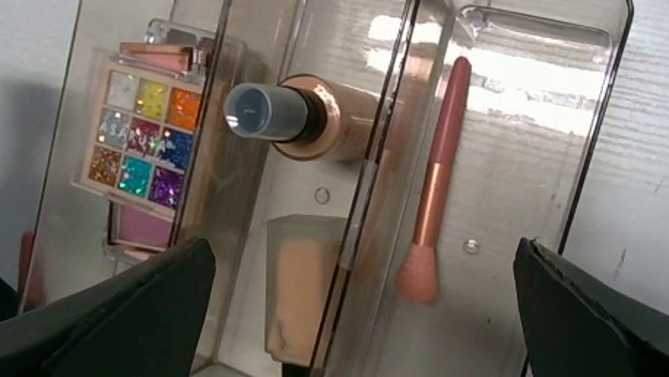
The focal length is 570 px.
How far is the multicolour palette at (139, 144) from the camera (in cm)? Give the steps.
True span ~ 6.3 cm
Edge pixels: (125, 200), (157, 74)
Apparent span = sqrt((157 - 125)**2 + (200 - 74)**2) = 130 px
Depth = focal length * true span / apparent span = 570 * 6.3 / 130 = 27.6 cm
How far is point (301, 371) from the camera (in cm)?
27.4
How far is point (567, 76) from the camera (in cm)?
25.8
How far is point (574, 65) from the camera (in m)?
0.26
